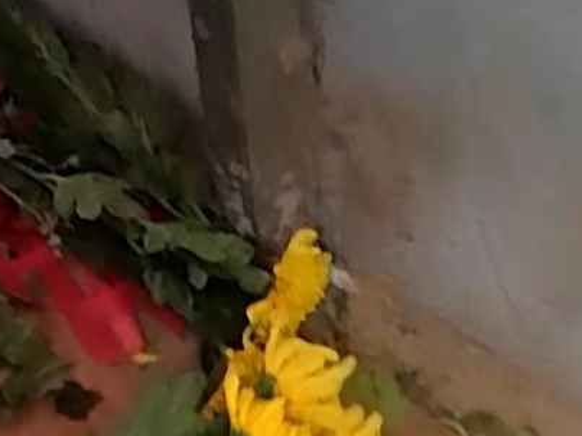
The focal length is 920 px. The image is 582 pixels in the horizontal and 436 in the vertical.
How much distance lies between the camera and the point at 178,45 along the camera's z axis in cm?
67.0

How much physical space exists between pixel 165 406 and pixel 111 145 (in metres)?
0.26

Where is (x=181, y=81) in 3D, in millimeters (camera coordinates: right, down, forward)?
(-82, -103, 682)

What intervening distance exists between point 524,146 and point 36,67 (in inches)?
15.86

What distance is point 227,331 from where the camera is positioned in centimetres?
60.1

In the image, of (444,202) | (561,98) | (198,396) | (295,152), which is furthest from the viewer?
(295,152)

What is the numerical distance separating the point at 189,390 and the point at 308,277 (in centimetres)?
11.8

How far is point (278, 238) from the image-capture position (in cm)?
62.4

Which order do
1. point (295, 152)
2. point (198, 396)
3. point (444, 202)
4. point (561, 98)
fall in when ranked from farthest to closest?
point (295, 152), point (444, 202), point (198, 396), point (561, 98)

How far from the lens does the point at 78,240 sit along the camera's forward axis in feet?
2.04

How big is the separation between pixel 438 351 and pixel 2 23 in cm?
43.2

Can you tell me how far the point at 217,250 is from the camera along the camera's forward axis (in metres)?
0.58

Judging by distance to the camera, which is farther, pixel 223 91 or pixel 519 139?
pixel 223 91

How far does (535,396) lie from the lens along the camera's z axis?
0.59m

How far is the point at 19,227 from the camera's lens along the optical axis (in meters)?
0.65

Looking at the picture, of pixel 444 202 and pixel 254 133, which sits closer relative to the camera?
pixel 444 202

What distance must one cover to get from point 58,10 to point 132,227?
0.23 meters

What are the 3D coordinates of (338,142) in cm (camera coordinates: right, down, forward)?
(3.1, -5.0, 60.2)

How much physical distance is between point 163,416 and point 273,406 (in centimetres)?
5.9

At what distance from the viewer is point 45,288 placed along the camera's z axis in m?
0.64

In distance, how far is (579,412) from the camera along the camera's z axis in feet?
1.88

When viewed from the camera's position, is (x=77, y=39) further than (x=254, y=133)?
Yes

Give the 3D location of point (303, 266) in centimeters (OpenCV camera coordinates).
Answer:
(0.8, 2.9, 55.5)
